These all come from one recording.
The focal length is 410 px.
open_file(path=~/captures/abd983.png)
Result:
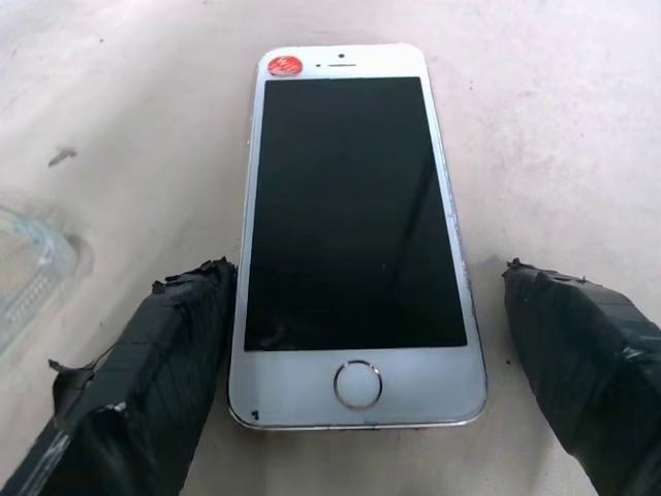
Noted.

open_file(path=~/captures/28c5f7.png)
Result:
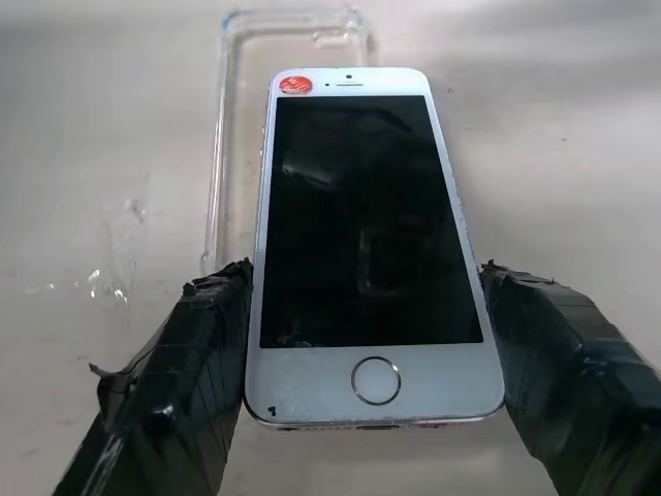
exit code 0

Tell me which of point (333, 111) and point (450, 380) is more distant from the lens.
Point (333, 111).

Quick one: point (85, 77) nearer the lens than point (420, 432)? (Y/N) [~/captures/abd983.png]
N.

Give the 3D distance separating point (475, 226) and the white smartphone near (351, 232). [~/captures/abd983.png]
Around 1.5 in.

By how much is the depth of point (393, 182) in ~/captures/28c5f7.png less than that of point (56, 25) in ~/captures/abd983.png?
2.0 in.

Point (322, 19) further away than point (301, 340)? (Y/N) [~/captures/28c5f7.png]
Y.

